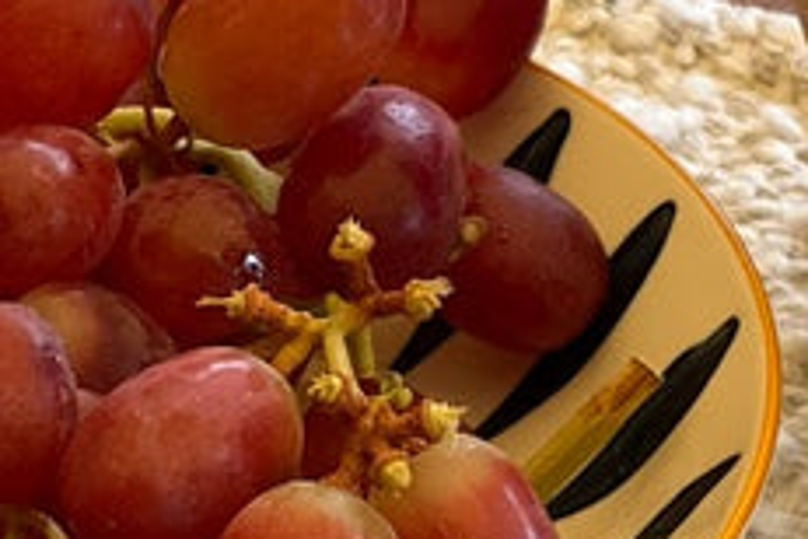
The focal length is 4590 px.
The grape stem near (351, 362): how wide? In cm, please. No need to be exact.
2 cm
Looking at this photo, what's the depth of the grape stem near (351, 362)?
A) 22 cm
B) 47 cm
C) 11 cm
B
